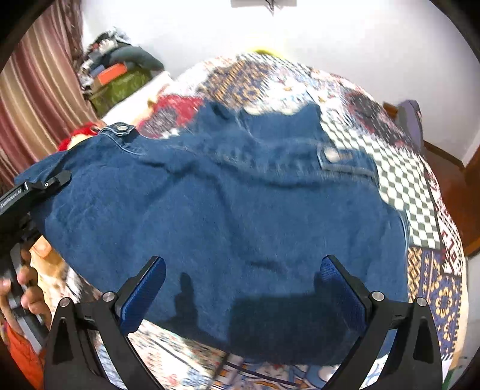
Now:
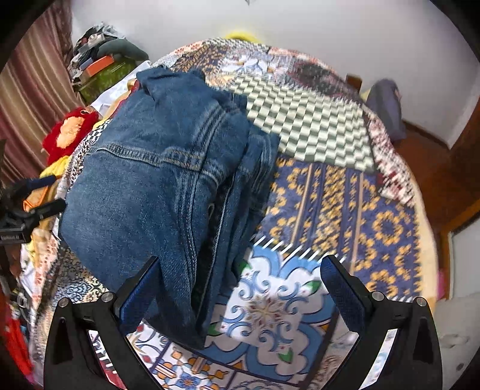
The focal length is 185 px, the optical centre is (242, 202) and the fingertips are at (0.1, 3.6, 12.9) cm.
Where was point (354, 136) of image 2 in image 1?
[422, 203]
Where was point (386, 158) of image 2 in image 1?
[446, 227]
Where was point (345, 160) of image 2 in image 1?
[420, 238]
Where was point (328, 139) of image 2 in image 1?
[406, 210]
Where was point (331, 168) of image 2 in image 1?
[411, 250]
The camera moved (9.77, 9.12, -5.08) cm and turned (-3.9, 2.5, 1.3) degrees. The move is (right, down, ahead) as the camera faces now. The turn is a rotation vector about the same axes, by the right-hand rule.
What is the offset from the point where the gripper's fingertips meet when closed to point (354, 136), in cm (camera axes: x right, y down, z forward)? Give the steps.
In image 1: (422, 203)
Lens distortion: too large to triangulate
Estimated depth: about 24.8 cm
Right of the camera: about 18.5 cm
Down from the camera: about -10.8 cm
Offset = (right, down, depth) - fingertips = (18.5, -10.8, 24.8) - (0.1, 3.6, 12.9) = (18.4, -14.4, 11.9) cm
If I closed now, would that point be between the fingertips? no
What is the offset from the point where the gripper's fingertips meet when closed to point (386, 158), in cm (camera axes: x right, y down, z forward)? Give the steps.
In image 1: (446, 227)
Lens distortion: too large to triangulate
Estimated depth: about 21.5 cm
Right of the camera: about 22.4 cm
Down from the camera: about -6.8 cm
Offset = (right, down, depth) - fingertips = (22.4, -6.8, 21.5) - (0.1, 3.6, 12.9) = (22.3, -10.4, 8.6) cm
If I closed now, would that point be between the fingertips? no
